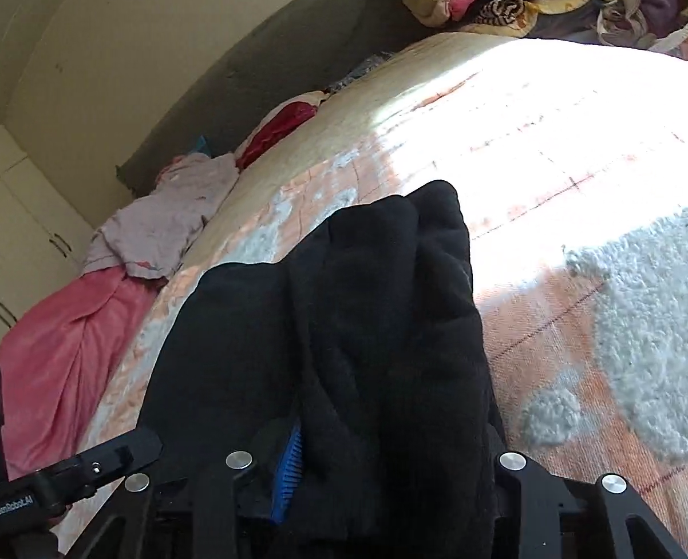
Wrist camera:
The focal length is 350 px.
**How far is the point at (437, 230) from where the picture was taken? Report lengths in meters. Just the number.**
0.149

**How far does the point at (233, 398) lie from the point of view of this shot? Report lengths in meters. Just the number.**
0.144

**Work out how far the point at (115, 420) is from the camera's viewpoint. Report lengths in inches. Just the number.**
15.5

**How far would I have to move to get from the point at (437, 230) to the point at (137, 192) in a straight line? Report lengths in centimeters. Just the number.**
250.4

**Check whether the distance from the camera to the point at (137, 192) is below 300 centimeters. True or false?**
True.

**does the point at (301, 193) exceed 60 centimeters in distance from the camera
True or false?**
False.

